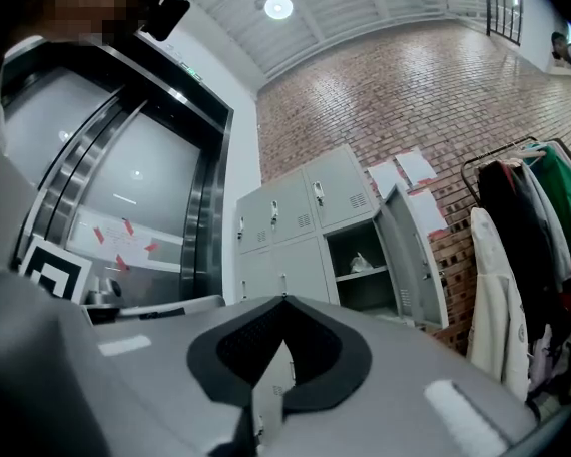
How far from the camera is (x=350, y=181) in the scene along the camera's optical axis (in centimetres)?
69.6

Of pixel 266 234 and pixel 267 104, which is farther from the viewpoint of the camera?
pixel 267 104

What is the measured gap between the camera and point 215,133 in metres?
1.281

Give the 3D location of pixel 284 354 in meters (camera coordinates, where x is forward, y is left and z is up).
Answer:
(0.621, 0.001, -0.615)

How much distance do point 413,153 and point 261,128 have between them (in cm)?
204.6

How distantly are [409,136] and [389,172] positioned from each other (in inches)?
15.66

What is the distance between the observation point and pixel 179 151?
1.077m

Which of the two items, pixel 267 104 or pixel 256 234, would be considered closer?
pixel 256 234

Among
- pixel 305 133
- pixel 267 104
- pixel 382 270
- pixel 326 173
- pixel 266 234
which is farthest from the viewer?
pixel 267 104

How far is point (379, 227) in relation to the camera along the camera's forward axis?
1.881 feet

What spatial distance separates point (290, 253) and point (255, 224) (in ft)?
1.066

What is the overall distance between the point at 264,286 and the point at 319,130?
1565 millimetres

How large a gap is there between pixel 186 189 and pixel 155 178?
25.5 centimetres

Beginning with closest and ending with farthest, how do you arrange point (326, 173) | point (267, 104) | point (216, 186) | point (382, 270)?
point (382, 270) < point (326, 173) < point (216, 186) < point (267, 104)

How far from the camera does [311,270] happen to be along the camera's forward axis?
69.6 cm

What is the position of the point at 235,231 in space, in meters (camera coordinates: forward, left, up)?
(1.075, 0.363, -0.020)

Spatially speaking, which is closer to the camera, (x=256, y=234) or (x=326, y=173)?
(x=326, y=173)

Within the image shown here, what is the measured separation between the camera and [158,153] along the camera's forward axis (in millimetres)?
910

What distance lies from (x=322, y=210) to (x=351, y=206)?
0.473ft

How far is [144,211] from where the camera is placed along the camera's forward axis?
2.494 feet

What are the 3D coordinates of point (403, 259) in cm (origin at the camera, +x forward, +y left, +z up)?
(41.6, -38.1, -10.1)

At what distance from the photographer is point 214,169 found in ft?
3.805

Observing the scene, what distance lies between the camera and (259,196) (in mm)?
1023
